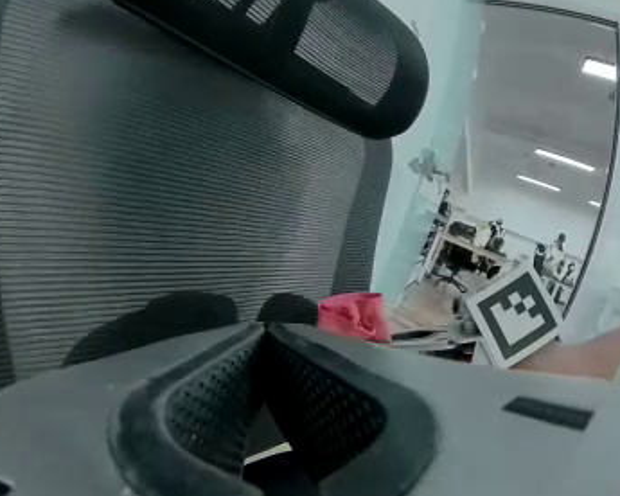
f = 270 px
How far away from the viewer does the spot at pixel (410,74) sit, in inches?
11 in.

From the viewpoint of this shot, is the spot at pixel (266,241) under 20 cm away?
No.

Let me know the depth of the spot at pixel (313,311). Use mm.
325 mm.

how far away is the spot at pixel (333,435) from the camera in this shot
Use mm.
83 mm.

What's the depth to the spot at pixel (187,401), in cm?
7 cm.

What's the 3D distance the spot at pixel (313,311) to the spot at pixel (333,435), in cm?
24 cm.

